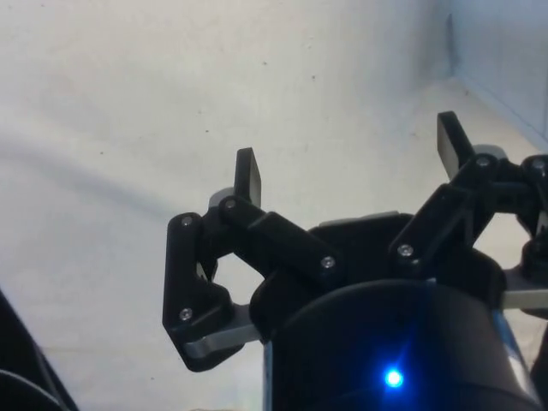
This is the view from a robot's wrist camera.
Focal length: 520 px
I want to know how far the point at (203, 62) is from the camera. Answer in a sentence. The point at (203, 62) is at a depth of 53.2 cm.
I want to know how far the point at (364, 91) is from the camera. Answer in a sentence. The point at (364, 91) is at a depth of 58.6 cm.
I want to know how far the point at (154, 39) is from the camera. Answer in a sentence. The point at (154, 39) is at a depth of 50.9 cm.
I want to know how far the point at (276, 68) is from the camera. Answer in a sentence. The point at (276, 68) is at a depth of 55.0 cm.
